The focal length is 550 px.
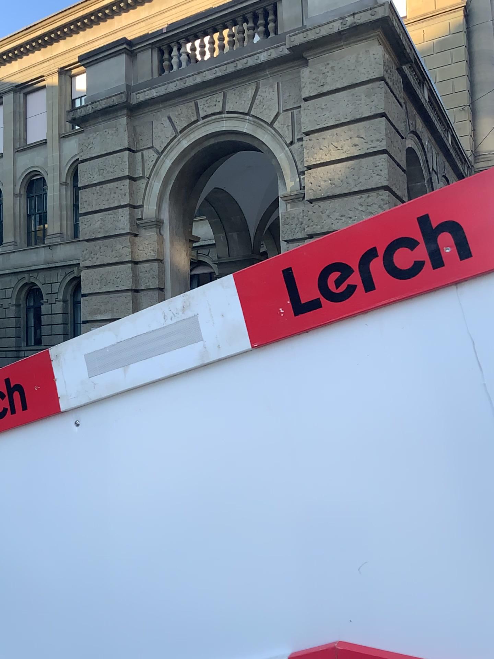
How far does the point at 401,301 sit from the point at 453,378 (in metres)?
0.14

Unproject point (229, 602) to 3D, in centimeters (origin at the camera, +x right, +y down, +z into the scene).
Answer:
(-3, 52, 102)

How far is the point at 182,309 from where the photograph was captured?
42.1 inches

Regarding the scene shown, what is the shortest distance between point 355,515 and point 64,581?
719 mm

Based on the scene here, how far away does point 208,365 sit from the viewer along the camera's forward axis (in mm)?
1068

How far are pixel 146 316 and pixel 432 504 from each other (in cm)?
63

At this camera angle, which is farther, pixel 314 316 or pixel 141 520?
pixel 141 520

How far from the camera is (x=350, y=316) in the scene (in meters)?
0.92

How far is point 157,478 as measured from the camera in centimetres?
111

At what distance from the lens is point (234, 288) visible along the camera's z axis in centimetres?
103

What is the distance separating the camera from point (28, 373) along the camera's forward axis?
1279mm

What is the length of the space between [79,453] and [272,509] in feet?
1.58

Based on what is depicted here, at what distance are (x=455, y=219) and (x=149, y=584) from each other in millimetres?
904

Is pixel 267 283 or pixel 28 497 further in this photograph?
pixel 28 497

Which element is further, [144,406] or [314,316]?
[144,406]

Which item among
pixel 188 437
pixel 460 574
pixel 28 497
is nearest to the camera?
pixel 460 574

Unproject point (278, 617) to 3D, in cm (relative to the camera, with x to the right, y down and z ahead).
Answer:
(6, 52, 97)

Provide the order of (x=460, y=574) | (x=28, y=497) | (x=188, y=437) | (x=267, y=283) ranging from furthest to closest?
(x=28, y=497), (x=188, y=437), (x=267, y=283), (x=460, y=574)

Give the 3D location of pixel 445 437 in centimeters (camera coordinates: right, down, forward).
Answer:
(31, 18, 85)

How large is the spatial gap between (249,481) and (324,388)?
23 centimetres

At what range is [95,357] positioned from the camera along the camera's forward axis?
3.81 feet

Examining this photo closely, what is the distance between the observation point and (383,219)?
903mm

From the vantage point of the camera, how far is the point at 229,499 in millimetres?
1028
